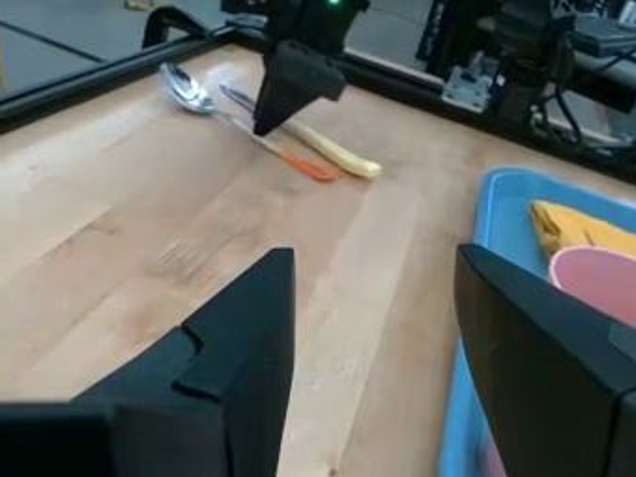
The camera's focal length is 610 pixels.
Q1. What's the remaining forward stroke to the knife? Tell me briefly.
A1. 0.425 meters ahead.

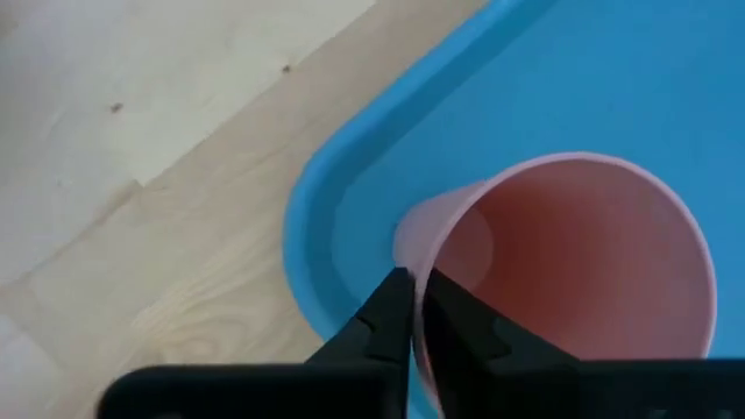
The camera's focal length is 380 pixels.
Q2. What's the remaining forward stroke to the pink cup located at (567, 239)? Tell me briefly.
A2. 0.032 meters ahead.

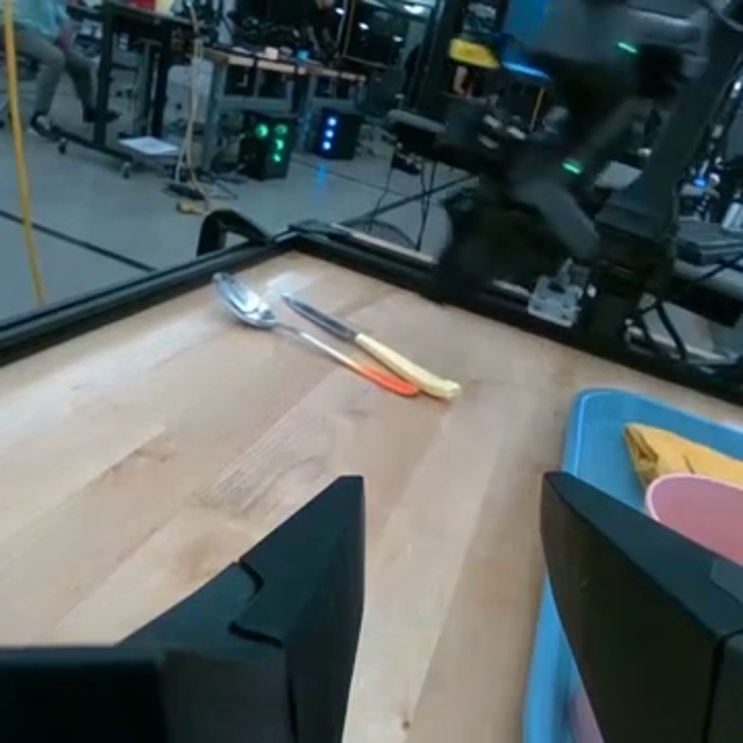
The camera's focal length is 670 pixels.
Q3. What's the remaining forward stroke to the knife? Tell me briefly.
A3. 0.401 meters ahead.

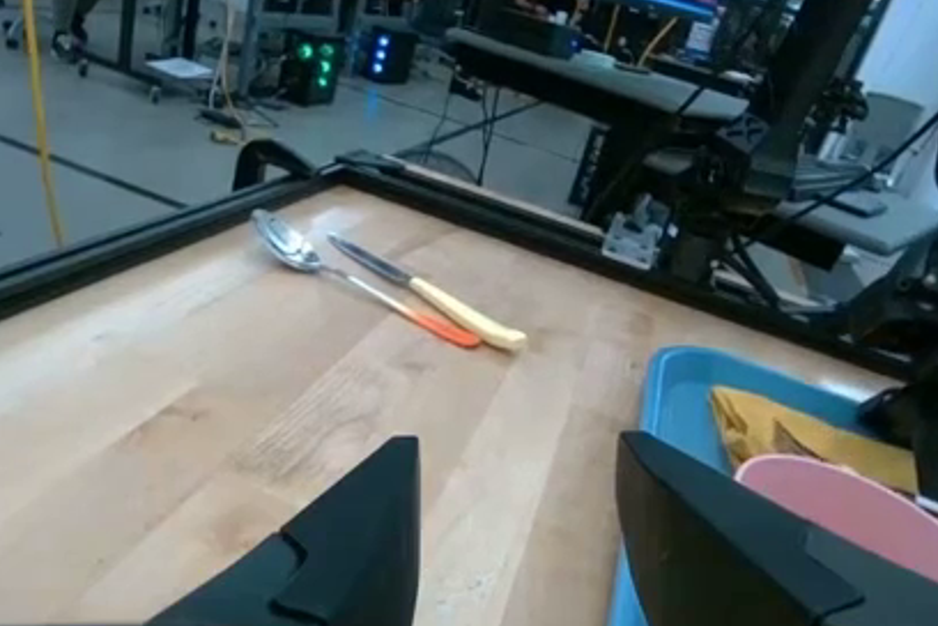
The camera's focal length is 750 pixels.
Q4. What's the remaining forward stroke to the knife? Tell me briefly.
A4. 0.401 meters ahead.

